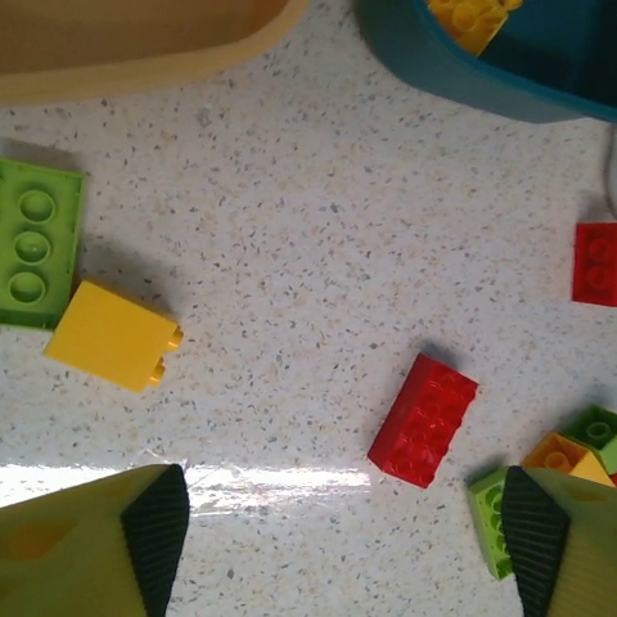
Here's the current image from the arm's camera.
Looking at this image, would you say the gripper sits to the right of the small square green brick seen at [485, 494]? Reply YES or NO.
NO.
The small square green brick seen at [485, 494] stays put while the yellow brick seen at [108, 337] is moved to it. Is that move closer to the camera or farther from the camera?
farther
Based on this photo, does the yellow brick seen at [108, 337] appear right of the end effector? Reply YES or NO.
NO.
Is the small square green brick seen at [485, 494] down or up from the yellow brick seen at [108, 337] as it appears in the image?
down
